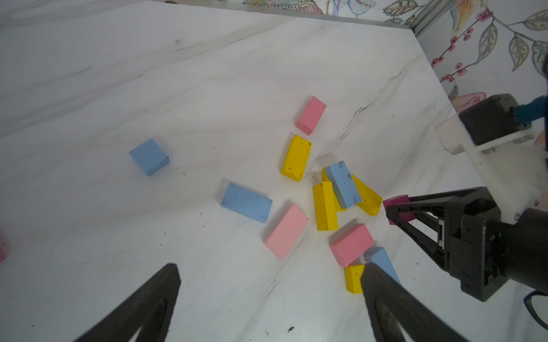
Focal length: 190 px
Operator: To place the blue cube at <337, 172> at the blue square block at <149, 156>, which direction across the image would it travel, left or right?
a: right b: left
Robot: b
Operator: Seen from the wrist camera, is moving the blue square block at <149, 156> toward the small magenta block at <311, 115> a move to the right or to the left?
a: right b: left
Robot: a
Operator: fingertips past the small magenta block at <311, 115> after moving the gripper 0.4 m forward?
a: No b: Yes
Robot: b
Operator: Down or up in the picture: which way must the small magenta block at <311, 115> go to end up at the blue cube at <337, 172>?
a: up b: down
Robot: b
